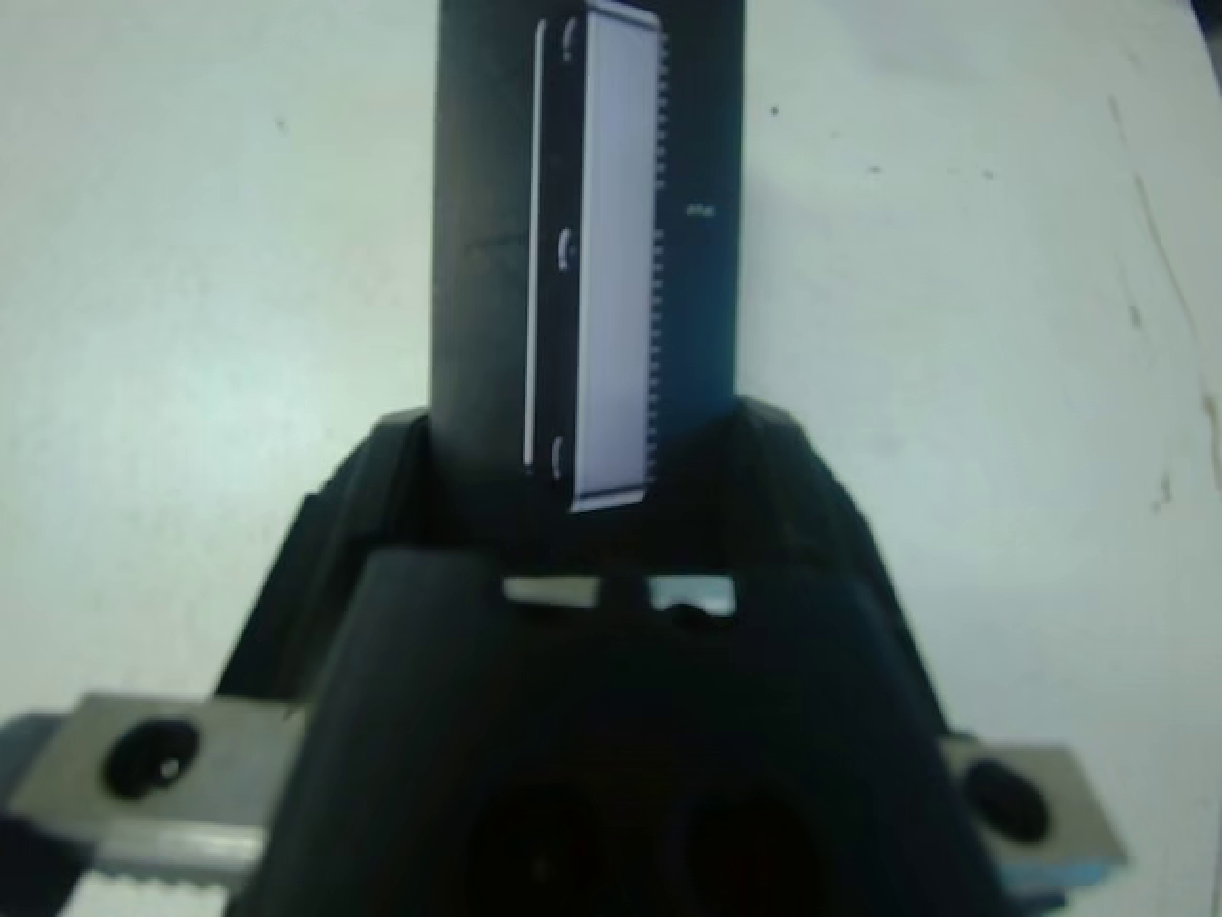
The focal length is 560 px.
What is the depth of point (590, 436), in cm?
9.5
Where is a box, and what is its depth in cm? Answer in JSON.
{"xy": [592, 115], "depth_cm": 9.4}
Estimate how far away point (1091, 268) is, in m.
0.161
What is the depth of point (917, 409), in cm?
14.8
